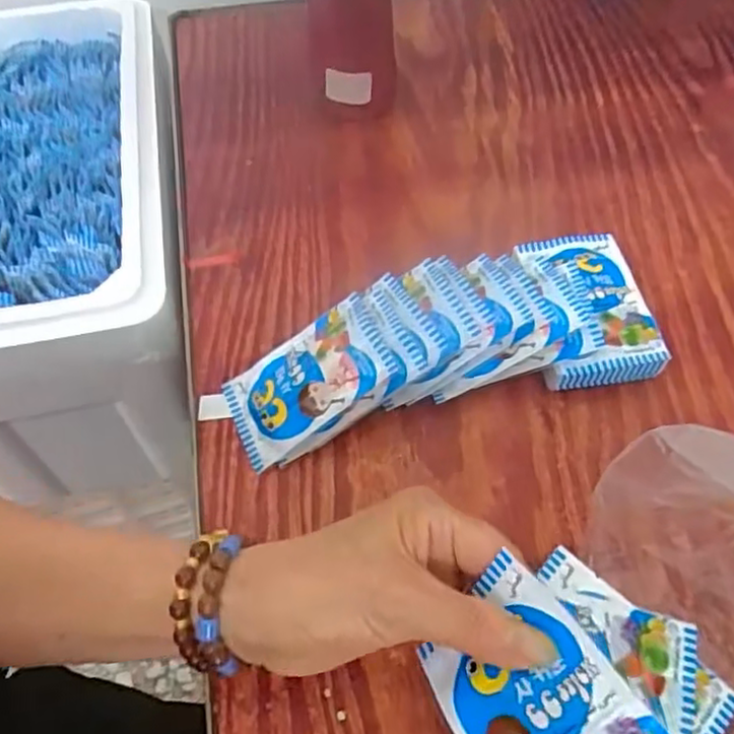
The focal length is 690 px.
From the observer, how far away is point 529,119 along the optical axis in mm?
563

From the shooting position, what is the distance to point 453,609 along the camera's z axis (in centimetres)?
25.7

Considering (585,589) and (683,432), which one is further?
(585,589)

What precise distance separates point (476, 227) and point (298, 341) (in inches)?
6.83

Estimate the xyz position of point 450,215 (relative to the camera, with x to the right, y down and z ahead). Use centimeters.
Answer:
(6.3, -11.4, 51.1)

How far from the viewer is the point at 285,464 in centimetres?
39.9

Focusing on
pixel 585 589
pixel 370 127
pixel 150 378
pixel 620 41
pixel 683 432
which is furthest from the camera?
pixel 620 41

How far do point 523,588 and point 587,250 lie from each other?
0.259 meters

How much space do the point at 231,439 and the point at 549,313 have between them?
203 millimetres

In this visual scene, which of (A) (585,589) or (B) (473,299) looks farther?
(B) (473,299)

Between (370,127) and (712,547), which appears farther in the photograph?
(370,127)

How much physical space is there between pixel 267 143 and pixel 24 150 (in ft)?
0.654

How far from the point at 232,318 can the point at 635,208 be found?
0.311 metres

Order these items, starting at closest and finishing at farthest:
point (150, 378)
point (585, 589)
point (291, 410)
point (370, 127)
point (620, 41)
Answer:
point (585, 589)
point (291, 410)
point (150, 378)
point (370, 127)
point (620, 41)

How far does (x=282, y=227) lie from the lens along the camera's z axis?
1.634 feet

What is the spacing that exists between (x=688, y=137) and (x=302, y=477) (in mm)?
417

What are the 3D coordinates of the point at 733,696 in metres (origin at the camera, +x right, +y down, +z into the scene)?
(0.169, 0.152, 0.313)

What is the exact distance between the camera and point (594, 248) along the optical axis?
1.465ft

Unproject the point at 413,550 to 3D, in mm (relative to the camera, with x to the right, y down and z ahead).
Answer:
(18, 72, 268)

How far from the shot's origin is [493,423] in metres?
0.406

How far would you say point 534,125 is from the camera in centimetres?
56.3

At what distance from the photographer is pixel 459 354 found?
402mm

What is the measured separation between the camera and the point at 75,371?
1.557 ft
